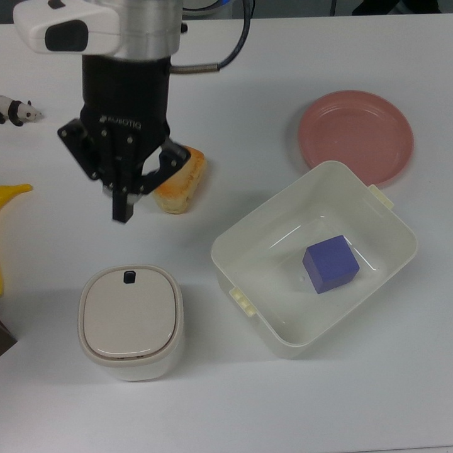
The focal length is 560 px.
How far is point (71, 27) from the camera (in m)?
0.415
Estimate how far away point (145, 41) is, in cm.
43.7
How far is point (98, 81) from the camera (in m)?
0.463
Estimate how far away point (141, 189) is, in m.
0.538
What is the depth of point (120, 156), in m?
0.527
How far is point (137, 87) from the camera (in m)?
0.464
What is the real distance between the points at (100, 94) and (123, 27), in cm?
6.4
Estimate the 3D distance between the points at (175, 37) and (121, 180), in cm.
15.0
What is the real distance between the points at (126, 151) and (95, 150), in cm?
5.4
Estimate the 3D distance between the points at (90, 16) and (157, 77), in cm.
7.5
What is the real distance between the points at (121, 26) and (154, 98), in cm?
7.1
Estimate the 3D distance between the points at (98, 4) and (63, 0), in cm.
3.1
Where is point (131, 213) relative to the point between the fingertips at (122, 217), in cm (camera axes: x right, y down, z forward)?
1.2, -0.4, -1.5
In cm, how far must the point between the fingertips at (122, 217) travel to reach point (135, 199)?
2.9
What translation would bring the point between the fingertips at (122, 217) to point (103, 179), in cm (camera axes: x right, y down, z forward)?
-1.3, -3.7, -2.8
